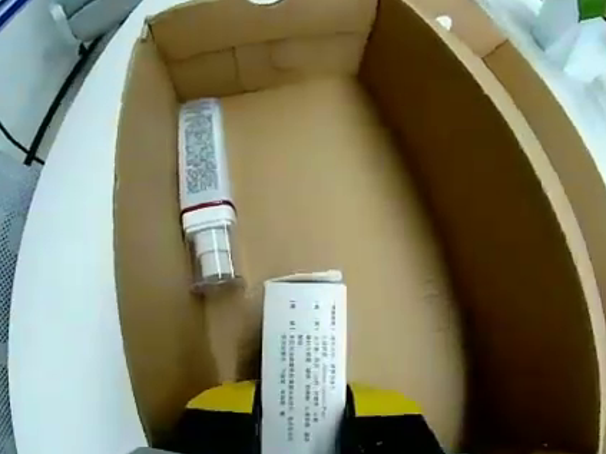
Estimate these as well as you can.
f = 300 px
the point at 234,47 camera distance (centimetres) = 17.2
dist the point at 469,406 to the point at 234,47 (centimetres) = 26.8
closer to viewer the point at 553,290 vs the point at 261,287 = point at 553,290
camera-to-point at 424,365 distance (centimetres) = 14.7
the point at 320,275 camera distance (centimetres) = 10.3
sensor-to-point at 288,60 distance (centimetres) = 19.5
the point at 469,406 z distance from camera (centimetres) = 13.7
